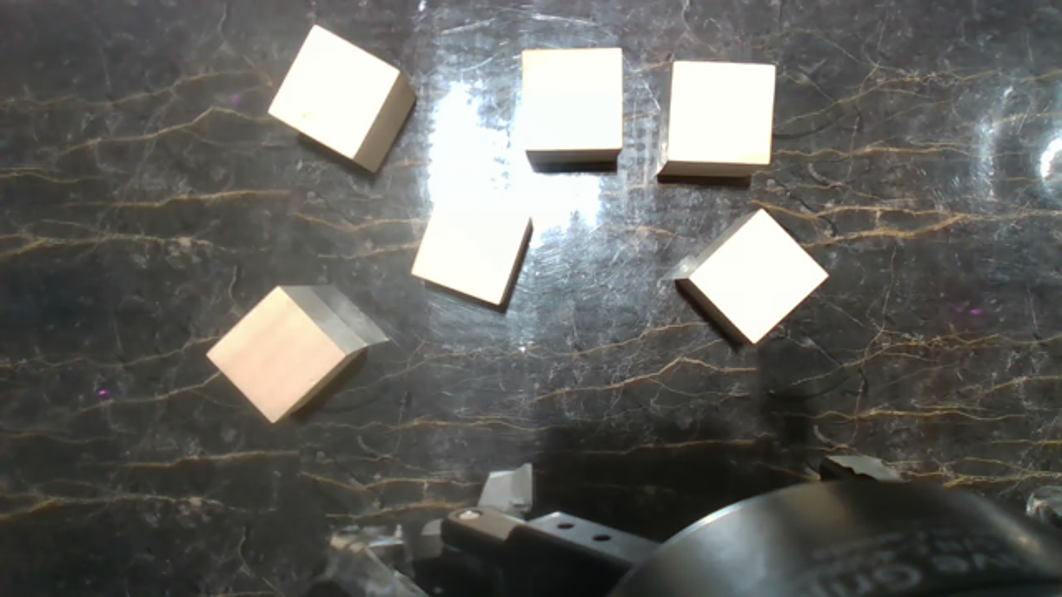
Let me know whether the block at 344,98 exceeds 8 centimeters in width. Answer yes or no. No.
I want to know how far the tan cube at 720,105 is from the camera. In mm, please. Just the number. 373
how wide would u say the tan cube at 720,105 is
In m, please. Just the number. 0.052
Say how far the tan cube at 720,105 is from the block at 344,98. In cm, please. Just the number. 18.6
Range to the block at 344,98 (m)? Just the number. 0.373
